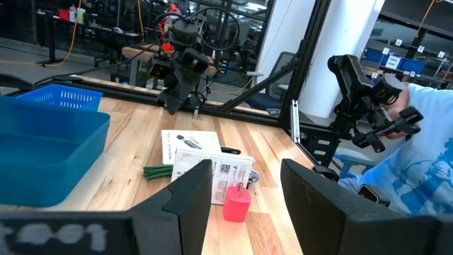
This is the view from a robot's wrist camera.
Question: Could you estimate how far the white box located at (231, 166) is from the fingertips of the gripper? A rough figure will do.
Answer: About 9 inches

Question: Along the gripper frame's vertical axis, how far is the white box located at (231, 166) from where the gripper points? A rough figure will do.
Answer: Down by 4 inches

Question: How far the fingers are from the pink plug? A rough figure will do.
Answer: About 9 inches

